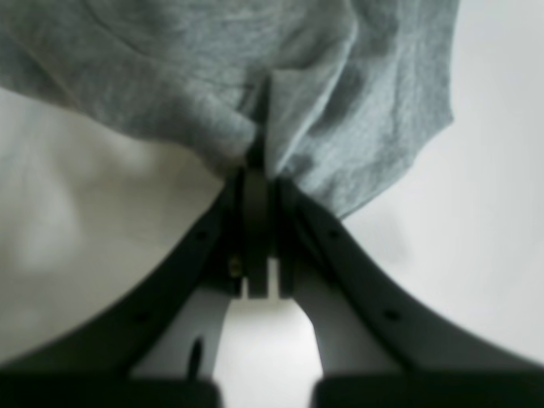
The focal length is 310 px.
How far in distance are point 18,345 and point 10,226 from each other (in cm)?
4.5

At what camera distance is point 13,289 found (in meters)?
0.112

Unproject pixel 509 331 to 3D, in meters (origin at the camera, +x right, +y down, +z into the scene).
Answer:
(0.105, 0.056, 0.137)

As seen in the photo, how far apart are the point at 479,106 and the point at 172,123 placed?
126 millimetres

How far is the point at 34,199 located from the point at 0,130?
2.8 cm

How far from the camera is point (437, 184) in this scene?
131mm

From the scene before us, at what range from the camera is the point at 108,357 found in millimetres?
48

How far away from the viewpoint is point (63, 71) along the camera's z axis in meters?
0.103

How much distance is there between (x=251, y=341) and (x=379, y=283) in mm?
76

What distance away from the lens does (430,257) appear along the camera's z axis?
0.436 ft

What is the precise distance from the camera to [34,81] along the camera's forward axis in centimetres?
10.4

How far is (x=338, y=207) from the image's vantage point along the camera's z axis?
0.118 metres

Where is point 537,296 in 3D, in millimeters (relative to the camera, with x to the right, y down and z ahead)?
(118, 41, 138)

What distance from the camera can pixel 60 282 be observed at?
11.4cm

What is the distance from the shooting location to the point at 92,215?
0.379 feet

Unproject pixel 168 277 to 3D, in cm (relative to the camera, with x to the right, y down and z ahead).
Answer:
(-2.3, 1.6, 6.7)

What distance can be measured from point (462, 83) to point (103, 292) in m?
0.167

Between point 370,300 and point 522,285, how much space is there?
119mm
